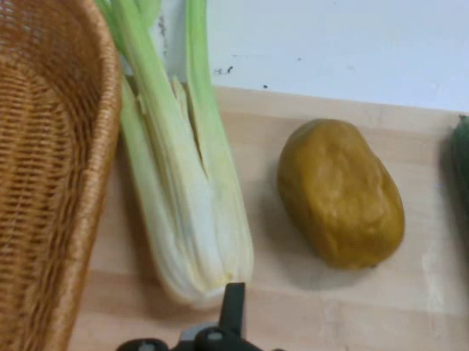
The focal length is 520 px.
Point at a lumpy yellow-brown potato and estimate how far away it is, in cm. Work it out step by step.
Location: (338, 193)
Edges: (294, 132), (385, 257)
Size in pixels = √((385 - 294)² + (257 - 132)²) = 155 px
True size ≈ 9.0 cm
Distance from the camera = focal length × true size / size in pixels = 520 × 9.0 / 155 = 30.2 cm
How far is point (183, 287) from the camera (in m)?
0.274
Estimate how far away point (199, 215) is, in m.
0.282
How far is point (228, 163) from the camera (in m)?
0.312
